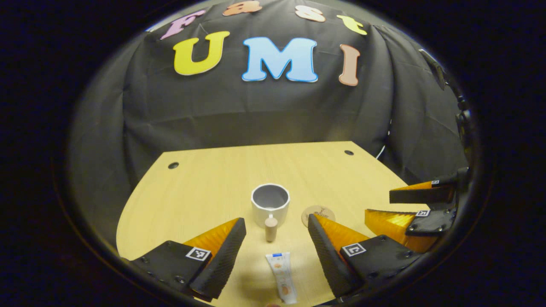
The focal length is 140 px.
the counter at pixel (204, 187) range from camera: 425mm.
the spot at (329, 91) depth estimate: 607mm.
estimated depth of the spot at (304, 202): 390mm.
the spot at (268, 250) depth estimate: 245mm.
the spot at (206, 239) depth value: 83mm.
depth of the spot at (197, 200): 367mm.
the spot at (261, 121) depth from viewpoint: 630mm.
